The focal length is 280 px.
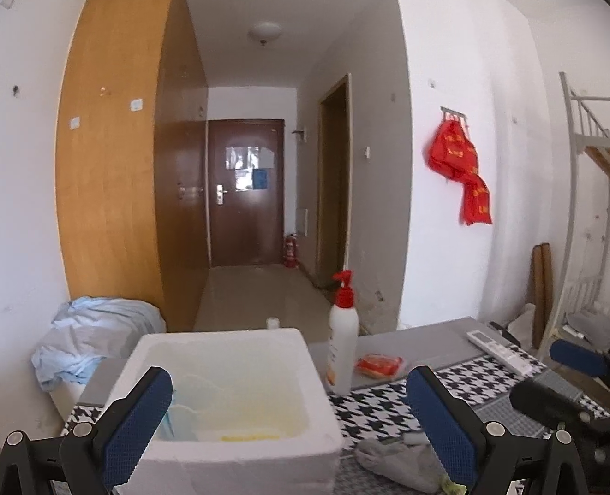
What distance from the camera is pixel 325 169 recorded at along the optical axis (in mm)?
2786

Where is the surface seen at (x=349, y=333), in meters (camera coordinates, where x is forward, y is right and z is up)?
(0.388, 0.064, -0.121)

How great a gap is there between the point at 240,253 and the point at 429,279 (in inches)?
111.35

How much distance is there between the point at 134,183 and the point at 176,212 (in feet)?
1.817

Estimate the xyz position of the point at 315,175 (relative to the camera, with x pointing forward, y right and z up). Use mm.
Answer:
(3004, 116, 776)

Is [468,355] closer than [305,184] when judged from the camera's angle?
Yes

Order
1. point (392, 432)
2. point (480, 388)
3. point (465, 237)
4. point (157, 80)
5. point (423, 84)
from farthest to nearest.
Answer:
point (465, 237)
point (423, 84)
point (157, 80)
point (480, 388)
point (392, 432)

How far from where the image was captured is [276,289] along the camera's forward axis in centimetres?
301.2

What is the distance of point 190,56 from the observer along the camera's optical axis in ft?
5.950

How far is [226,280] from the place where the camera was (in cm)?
327.9

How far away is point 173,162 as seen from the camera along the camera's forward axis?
159.3 centimetres

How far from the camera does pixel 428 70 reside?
1.276 meters

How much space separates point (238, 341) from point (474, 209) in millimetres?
1570

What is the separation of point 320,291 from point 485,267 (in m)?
1.738

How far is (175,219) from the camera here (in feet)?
5.419

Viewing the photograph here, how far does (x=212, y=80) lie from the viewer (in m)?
3.087

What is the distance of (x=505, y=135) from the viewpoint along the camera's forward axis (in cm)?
148.6

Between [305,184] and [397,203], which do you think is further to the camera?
[305,184]

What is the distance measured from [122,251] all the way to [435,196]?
1649 millimetres

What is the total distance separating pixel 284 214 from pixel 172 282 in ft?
8.322

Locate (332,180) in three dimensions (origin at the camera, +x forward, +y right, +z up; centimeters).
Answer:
(281.5, 27.9, 68.1)

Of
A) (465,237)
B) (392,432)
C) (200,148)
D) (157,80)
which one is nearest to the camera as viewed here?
(392,432)

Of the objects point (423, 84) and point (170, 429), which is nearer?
point (170, 429)
